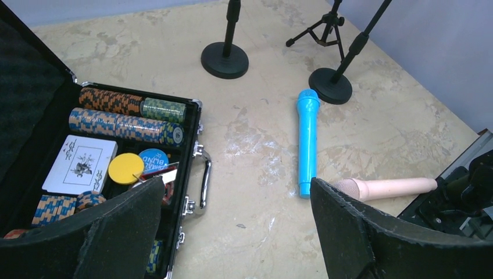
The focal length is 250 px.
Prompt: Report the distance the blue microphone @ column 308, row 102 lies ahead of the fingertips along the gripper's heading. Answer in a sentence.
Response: That'd be 31.8 cm.

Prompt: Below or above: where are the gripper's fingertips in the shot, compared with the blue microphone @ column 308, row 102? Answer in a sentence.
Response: The gripper's fingertips appear below the blue microphone @ column 308, row 102 in the shot.

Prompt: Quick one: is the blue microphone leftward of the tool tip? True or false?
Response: false

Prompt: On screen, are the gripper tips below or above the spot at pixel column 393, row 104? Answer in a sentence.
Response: In the camera image, the gripper tips are below the spot at pixel column 393, row 104.

